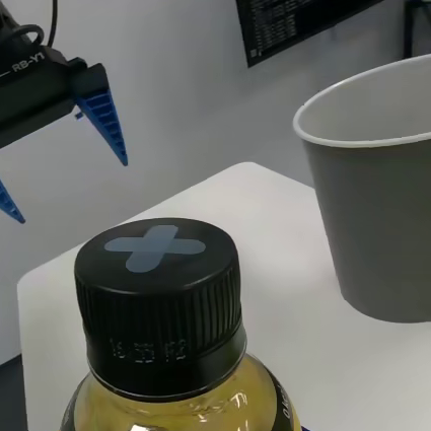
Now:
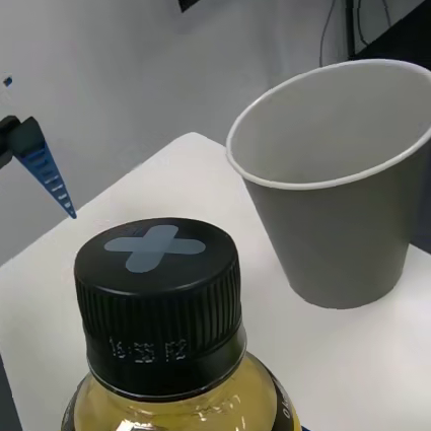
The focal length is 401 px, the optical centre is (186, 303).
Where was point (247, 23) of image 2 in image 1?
[308, 91]
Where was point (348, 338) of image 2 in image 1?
[407, 350]
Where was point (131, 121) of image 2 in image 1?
[186, 165]
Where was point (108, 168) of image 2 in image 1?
hidden
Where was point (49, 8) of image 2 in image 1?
[127, 56]
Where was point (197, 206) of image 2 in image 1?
[245, 221]
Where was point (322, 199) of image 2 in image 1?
[399, 158]
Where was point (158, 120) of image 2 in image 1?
[212, 168]
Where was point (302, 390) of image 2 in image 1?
[350, 402]
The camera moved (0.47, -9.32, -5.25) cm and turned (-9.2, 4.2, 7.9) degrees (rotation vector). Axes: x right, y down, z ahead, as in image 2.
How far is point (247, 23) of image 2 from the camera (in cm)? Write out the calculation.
Same point in image 1: (308, 91)
Lens distortion: too large to triangulate
Depth: about 171.7 cm
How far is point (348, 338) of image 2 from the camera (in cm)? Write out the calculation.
Same point in image 1: (407, 350)
Lens distortion: small
Without the rotation = (407, 350) rotated by (9.2, -4.2, -7.9) degrees = (370, 257)
Parallax in y = 257 - 338 = -81 px
Pixels from centre = 257 - 303 = -46 px
Depth = (focal length * move down - pixels from centre * move ahead) / parallax = (401 * (-9.32) - (-46) * (-5.25)) / (-81) = (-3737.32 - 241.5) / (-81) = -3978.82 / (-81) = 49.1 cm
